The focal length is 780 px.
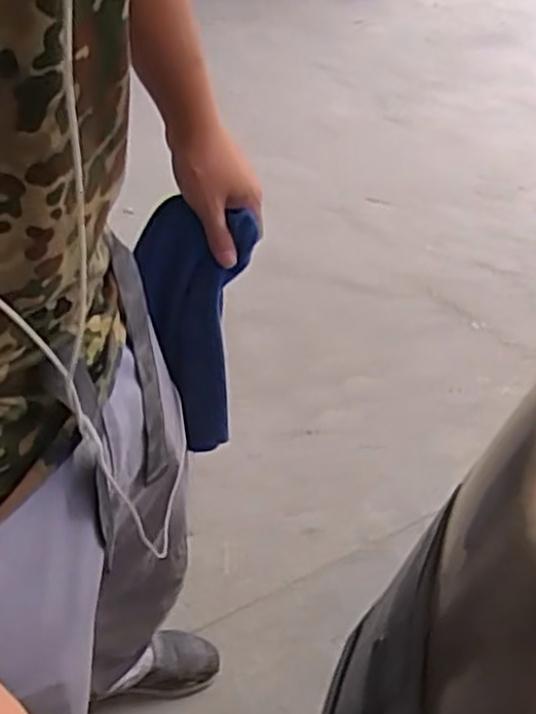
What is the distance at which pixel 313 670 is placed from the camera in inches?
47.38

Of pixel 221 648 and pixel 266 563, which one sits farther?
pixel 266 563

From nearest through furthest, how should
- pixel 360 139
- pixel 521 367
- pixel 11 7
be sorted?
1. pixel 11 7
2. pixel 521 367
3. pixel 360 139

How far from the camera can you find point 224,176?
2.265 feet

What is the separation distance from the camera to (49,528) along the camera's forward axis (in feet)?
1.710

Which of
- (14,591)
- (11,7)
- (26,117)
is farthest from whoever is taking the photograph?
(14,591)

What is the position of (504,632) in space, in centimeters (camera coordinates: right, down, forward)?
(14.6, 17.1, 48.4)

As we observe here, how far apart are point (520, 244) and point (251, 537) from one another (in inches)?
46.42

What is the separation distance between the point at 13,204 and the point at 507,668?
383 mm

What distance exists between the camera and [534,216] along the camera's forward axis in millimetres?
2281

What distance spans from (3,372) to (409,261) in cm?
184.5

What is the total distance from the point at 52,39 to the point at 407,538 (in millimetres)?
1222

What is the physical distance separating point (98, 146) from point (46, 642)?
353 millimetres

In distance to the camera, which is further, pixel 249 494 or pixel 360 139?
pixel 360 139

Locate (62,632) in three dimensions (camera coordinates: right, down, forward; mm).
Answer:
(-149, 201, 546)

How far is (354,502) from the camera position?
147.7cm

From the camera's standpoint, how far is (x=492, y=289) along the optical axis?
6.649ft

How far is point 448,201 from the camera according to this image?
7.848 feet

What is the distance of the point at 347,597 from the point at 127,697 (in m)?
0.387

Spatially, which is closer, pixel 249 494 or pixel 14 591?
pixel 14 591

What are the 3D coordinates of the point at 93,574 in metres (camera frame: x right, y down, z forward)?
(-0.133, 0.167, 0.578)

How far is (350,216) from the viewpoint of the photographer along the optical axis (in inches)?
97.46

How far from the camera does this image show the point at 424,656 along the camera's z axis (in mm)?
487
